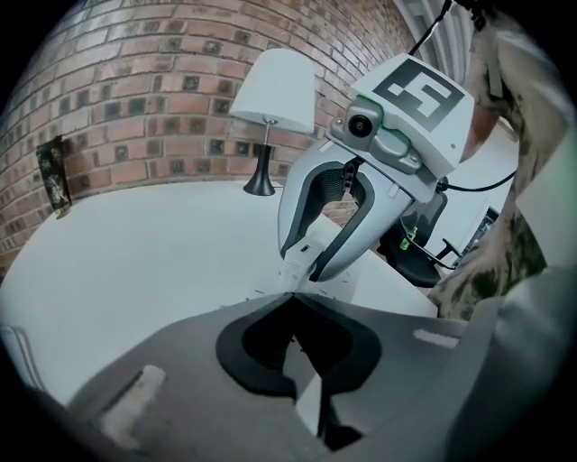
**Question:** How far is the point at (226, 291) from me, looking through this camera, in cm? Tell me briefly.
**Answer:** The depth of the point at (226, 291) is 12.9 cm.

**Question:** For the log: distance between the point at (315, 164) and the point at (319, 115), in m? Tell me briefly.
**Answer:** distance from the point at (315, 164) to the point at (319, 115) is roughly 0.516 m

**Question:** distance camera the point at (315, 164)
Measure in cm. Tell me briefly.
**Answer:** From the lens, the point at (315, 164) is about 12.1 cm away.

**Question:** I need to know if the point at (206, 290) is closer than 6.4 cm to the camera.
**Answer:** no

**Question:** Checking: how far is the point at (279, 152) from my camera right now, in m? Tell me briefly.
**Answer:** Along the camera's viewing axis, the point at (279, 152) is 0.457 m out.

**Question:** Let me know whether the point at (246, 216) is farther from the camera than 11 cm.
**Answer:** yes

